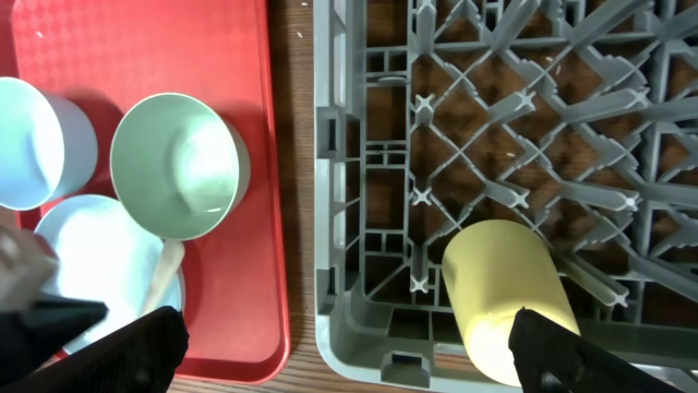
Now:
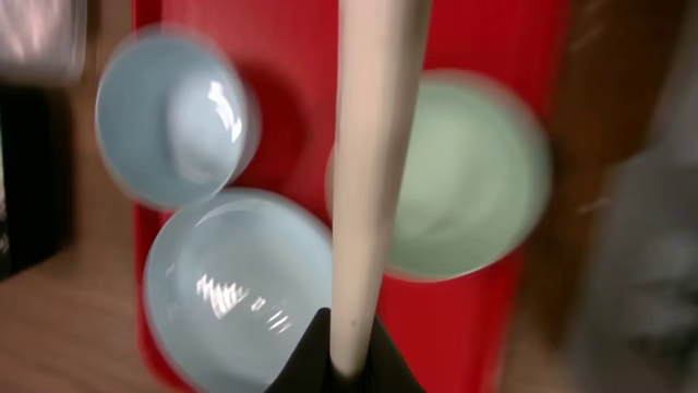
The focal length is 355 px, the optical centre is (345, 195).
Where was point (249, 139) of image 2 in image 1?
[81, 157]
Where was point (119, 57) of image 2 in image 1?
out of view
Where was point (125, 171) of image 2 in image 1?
out of view
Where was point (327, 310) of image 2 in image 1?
on the gripper
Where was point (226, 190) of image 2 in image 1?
[79, 200]
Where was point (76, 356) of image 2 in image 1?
out of view
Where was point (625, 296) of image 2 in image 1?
hidden
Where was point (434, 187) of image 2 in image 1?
[214, 172]
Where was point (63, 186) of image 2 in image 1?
out of view
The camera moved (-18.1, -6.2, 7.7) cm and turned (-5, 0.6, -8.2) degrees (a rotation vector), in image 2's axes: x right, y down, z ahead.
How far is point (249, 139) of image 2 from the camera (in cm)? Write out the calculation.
Same point in image 1: (81, 157)
Lens distortion: small
With the camera's turn undone = (81, 157) rotated by (5, -0.6, 8.2) degrees = (81, 86)
Disparity in x = 81 − 249 = -168 px
Pixels from centre = 81 − 345 = -264 px
Depth = (focal length × move right − pixels from centre × move ahead) ÷ disparity = (355 × (-18.1) − (-264) × 7.7) ÷ (-168) = (-6425.5 − (-2032.8)) ÷ (-168) = -4392.7 ÷ (-168) = 26.1 cm
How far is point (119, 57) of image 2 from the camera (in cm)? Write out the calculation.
Same point in image 1: out of view, so can't triangulate
Depth ≈ 23.8 cm
